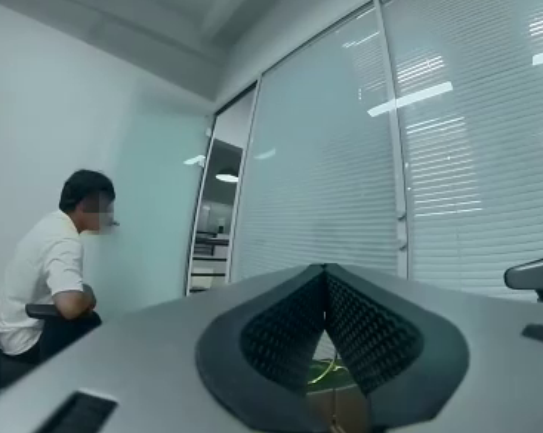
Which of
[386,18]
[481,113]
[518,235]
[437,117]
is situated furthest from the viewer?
[386,18]

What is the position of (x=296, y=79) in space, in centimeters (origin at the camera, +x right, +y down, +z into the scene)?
(13.1, -86.3, 123.0)

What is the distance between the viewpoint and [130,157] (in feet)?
6.380

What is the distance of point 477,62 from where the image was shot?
43.0cm

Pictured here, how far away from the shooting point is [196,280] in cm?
259.4

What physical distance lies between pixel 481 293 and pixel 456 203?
0.278 meters

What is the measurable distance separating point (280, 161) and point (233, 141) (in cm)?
164.6

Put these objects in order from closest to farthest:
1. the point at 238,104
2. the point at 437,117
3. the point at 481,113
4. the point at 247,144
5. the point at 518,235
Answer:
the point at 518,235, the point at 481,113, the point at 437,117, the point at 247,144, the point at 238,104

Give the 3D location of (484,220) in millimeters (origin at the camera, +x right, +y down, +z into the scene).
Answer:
(590, 51, 466)

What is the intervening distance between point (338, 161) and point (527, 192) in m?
0.703

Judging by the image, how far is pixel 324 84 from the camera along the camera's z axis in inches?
40.08

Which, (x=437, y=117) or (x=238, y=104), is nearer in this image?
(x=437, y=117)

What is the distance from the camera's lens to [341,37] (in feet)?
3.141

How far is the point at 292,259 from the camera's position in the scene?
1.070 meters

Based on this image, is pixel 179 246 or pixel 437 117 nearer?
pixel 437 117

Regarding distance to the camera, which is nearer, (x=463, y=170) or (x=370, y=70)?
(x=463, y=170)

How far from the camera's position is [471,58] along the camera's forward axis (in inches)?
17.46

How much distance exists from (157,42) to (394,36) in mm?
2529

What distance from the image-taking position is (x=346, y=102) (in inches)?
35.04

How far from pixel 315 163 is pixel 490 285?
832 mm

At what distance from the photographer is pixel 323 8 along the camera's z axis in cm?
111.0

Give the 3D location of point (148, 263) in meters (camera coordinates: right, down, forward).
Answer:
(-1.140, 0.470, 2.096)

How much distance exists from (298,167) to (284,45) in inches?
44.54
